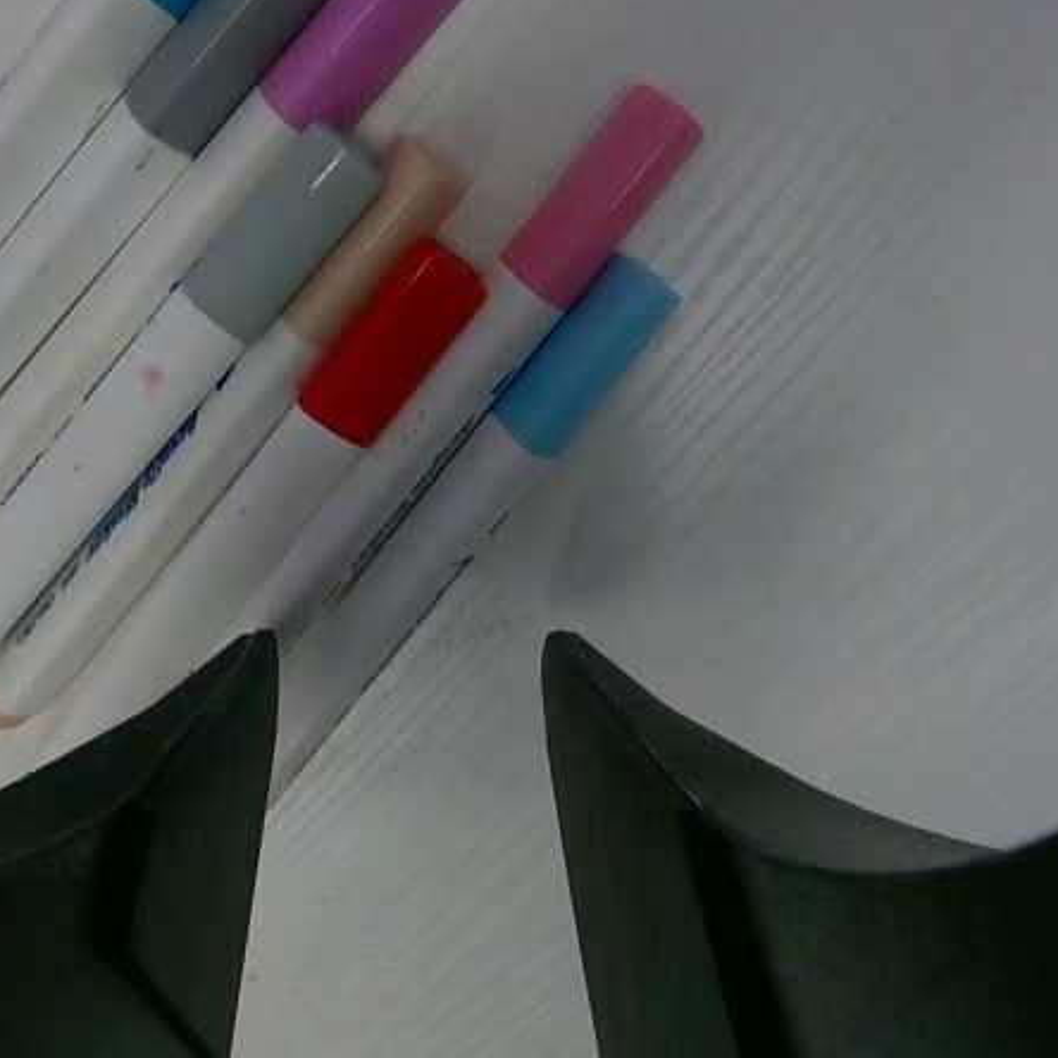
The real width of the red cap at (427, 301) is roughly 1.3 cm.
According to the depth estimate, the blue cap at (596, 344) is 13.7 cm from the camera.
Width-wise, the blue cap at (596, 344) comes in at 1.2 cm.
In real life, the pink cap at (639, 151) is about 3.2 cm long.
